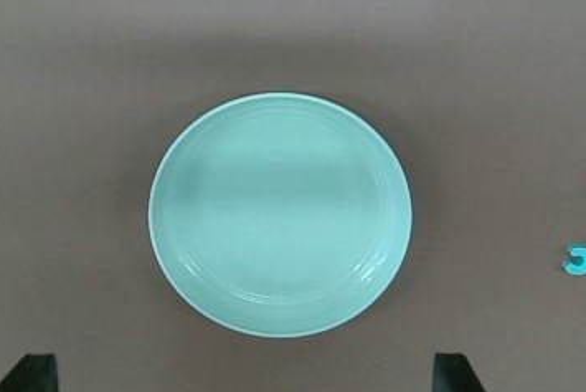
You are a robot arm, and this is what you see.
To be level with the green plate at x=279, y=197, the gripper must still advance 13 inches.
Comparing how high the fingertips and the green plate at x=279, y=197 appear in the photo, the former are lower.
